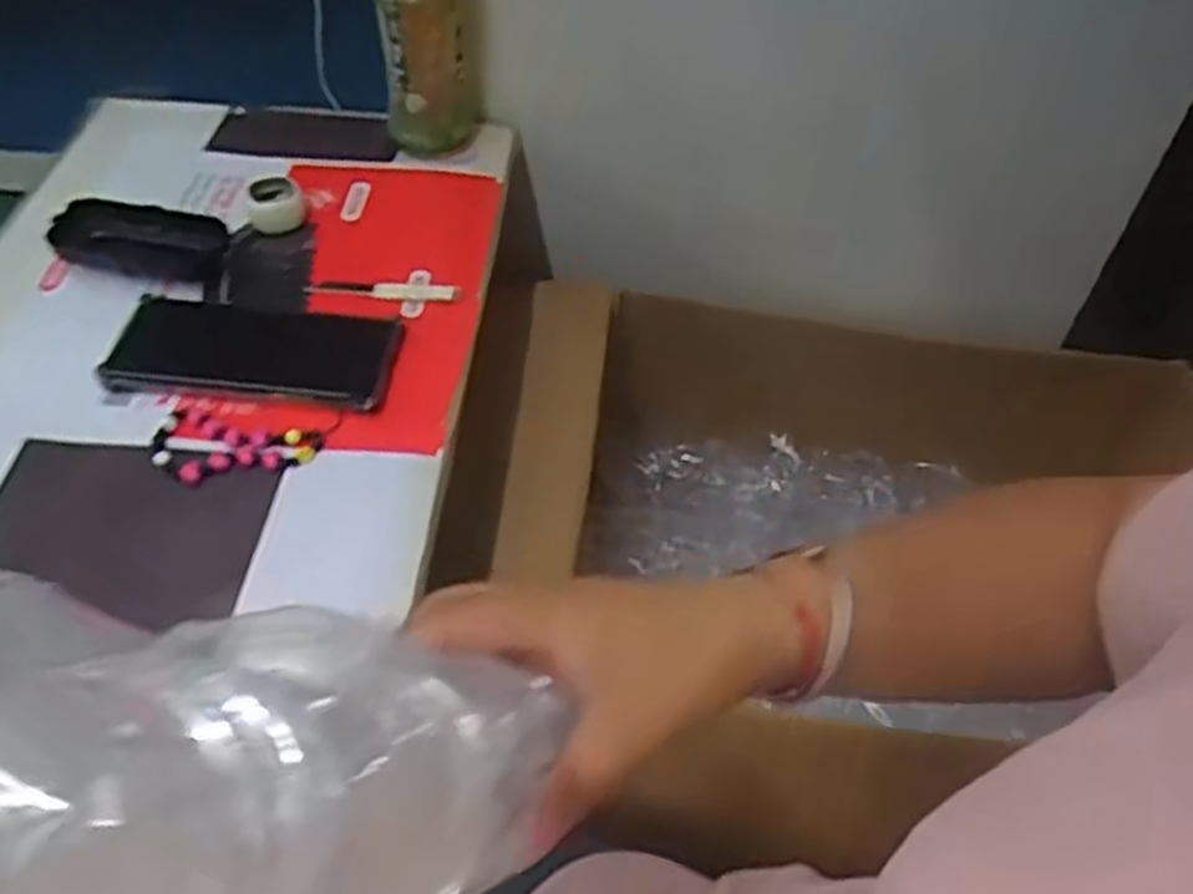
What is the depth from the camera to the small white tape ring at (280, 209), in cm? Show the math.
Edges: (246, 205), (307, 206)
True size across the line of sight ≈ 4.2 cm
Size in the image = sqrt((307 - 246)^2 + (206 - 205)^2) = 61 px
Focal length ≈ 940 px
Depth = focal length * true size / size in the image = 940 * 4.2 / 61 = 64.7 cm
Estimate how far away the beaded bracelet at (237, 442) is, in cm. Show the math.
Edges: (155, 432), (310, 461)
True size across the line of sight ≈ 8.7 cm
Size in the image = sqrt((310 - 155)^2 + (461 - 432)^2) = 158 px
Depth = focal length * true size / size in the image = 940 * 8.7 / 158 = 51.8 cm
